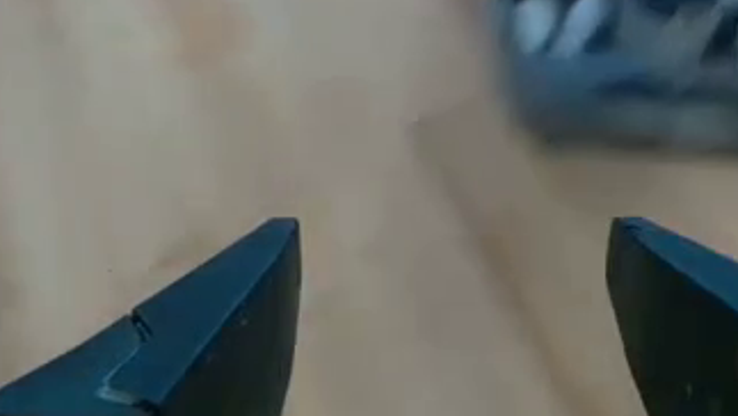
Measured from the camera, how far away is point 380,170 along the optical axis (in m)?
0.321

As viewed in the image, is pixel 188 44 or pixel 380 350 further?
pixel 188 44

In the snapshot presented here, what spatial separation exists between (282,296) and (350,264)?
0.217m

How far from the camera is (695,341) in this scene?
87mm

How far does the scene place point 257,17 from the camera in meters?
0.366

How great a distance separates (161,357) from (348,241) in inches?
9.60

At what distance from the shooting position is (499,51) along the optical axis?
1.101 ft

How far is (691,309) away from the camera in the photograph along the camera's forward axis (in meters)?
0.087

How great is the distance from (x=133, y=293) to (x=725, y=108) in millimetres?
242

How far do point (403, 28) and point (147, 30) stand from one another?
131 mm

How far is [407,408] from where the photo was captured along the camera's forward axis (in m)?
0.281

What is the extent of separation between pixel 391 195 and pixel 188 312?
0.791 ft

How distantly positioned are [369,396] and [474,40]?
6.51 inches

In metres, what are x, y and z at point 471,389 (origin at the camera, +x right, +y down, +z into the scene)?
(0.038, 0.066, 0.280)

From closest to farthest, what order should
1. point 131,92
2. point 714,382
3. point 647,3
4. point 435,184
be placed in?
point 714,382 < point 647,3 < point 435,184 < point 131,92

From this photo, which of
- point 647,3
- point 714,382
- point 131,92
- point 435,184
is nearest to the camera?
point 714,382

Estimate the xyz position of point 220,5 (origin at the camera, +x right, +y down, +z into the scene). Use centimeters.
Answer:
(-7.5, -10.3, 37.4)

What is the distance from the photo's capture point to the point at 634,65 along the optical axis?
23.8cm

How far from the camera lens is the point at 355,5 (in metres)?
0.359

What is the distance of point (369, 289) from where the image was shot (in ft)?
0.989

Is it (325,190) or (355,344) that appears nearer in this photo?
(355,344)

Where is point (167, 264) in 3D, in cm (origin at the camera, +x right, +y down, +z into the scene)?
(-8.4, 2.3, 32.0)

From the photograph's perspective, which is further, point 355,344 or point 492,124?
point 492,124
